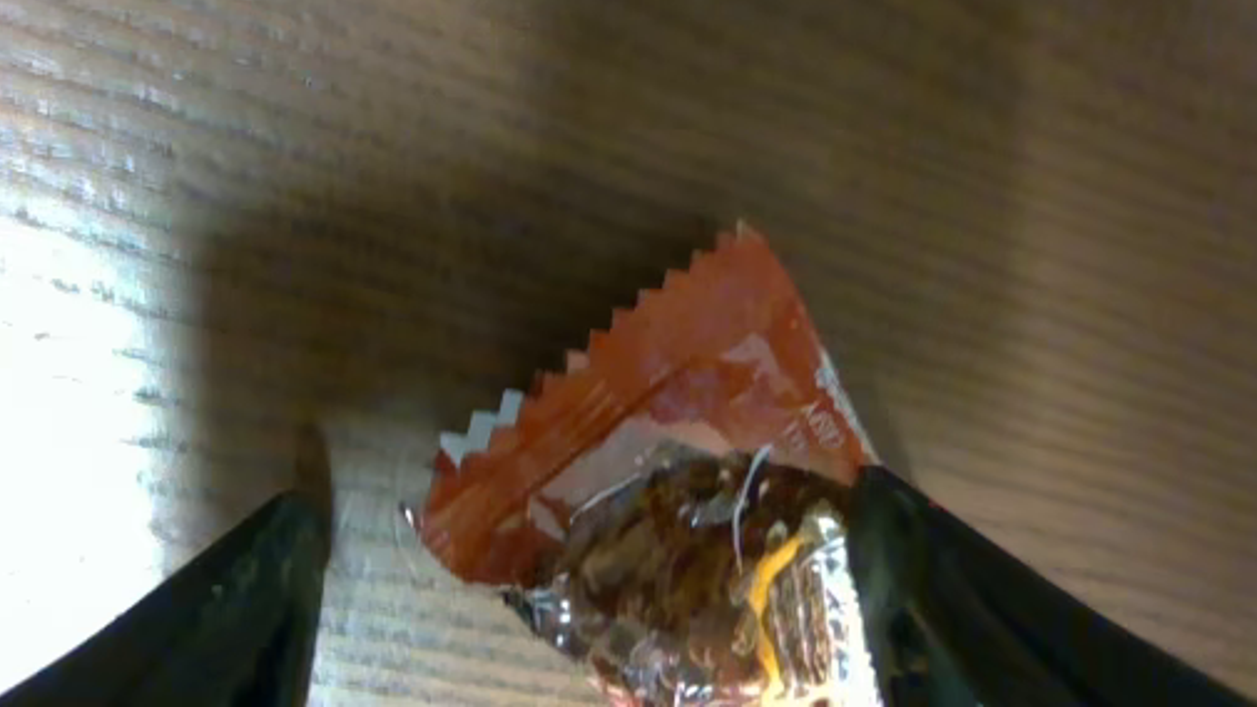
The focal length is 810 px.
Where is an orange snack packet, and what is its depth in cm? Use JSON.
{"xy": [705, 374], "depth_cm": 9.2}
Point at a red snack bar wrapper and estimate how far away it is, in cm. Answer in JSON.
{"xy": [638, 494], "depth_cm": 9.0}
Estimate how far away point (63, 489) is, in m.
0.091
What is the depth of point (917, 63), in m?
0.108
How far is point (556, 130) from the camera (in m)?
0.097
